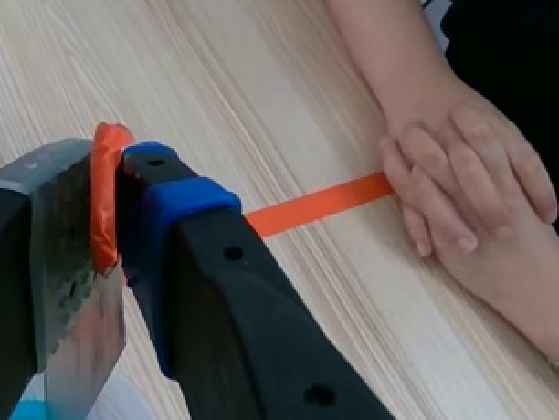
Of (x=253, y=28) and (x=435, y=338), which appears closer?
(x=435, y=338)

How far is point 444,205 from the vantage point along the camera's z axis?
50.2 cm

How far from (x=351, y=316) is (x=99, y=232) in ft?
1.243

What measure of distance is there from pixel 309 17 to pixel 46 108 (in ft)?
0.873

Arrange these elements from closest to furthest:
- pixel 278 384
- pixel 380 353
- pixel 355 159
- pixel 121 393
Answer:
pixel 278 384
pixel 121 393
pixel 380 353
pixel 355 159

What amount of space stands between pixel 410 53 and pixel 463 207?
145 mm

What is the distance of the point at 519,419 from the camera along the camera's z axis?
0.502 metres

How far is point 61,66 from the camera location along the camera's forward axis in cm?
47.9

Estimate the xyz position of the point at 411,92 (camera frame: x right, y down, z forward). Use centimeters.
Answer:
(10.0, -9.2, 56.5)

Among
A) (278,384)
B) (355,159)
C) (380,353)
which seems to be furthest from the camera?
(355,159)

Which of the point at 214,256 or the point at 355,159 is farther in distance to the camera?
the point at 355,159

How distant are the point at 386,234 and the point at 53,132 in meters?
0.247

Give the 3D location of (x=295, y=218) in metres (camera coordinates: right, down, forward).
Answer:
(0.009, 0.005, 0.504)

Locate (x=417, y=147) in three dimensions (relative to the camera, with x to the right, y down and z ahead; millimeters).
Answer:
(94, -45, 512)

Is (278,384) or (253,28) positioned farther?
(253,28)

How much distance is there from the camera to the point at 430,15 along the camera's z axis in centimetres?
92.3

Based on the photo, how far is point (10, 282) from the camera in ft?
0.311

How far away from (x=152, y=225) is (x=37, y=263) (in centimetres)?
1.8

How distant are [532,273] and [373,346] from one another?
12.3 centimetres

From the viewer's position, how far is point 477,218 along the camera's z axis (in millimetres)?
500

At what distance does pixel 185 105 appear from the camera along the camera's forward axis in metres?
0.512

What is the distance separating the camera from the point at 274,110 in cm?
54.8

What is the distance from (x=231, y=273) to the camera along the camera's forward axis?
0.086m
